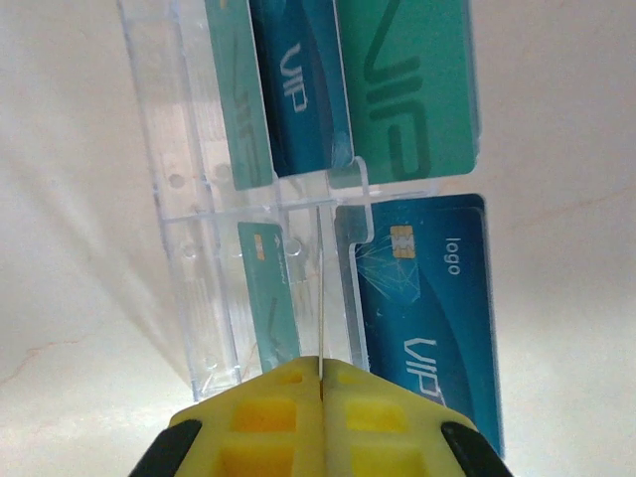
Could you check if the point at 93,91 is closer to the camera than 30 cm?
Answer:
Yes.
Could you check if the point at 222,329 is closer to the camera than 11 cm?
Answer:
No.
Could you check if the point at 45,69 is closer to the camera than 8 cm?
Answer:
No.
